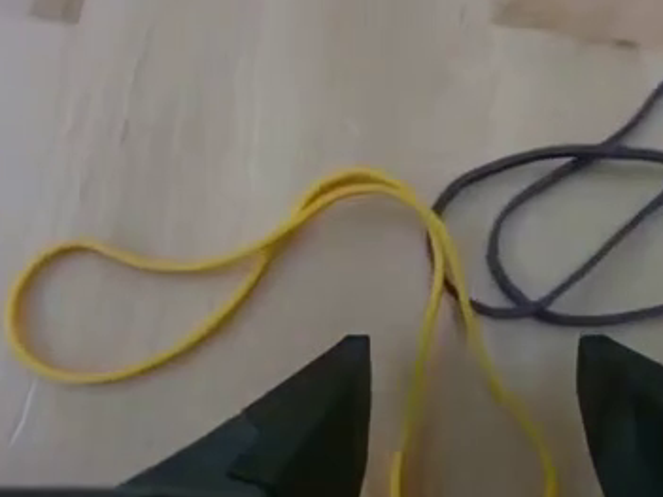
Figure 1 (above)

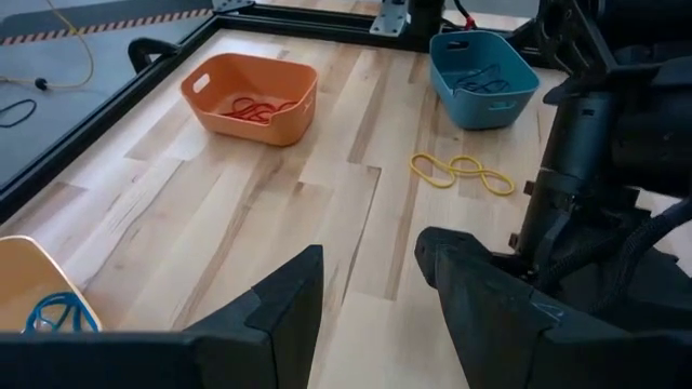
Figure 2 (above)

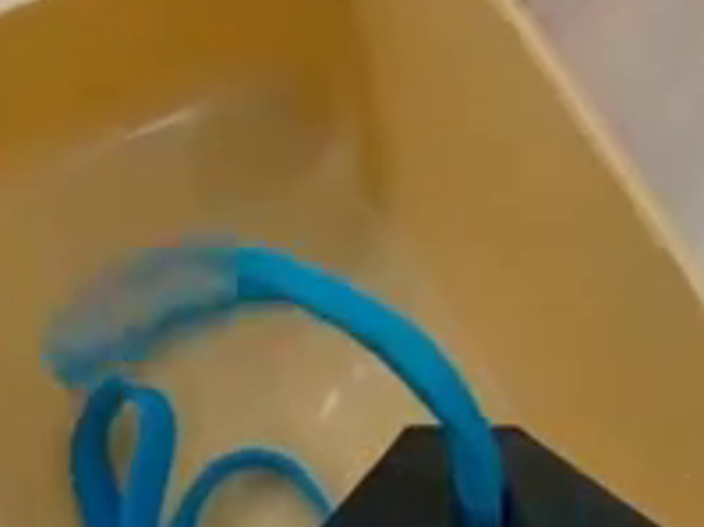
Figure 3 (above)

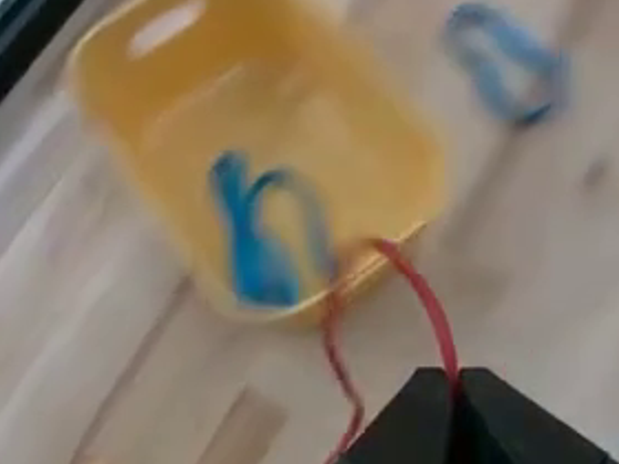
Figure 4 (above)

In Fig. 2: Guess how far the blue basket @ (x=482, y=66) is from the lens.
51.6 centimeters
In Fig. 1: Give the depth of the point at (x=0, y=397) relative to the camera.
12.2 centimeters
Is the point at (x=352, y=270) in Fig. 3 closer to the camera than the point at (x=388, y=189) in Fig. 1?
no
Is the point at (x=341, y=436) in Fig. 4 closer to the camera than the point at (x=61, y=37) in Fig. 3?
no
